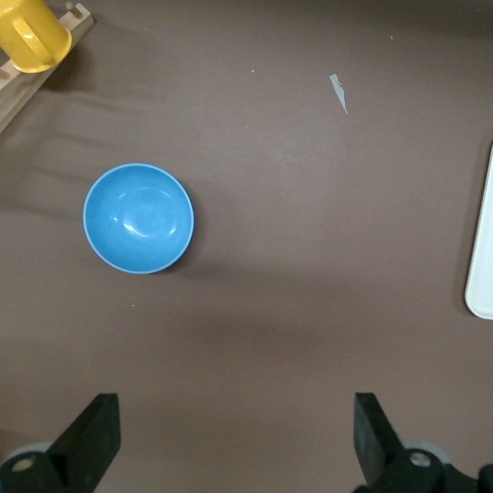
[request] hey, could you tell me where the yellow cup is compared to the gripper's fingertips? i'd like x, y, z in millimeters, with the camera's axes being x right, y down, z forward.
[reply] (-235, -294, 241)
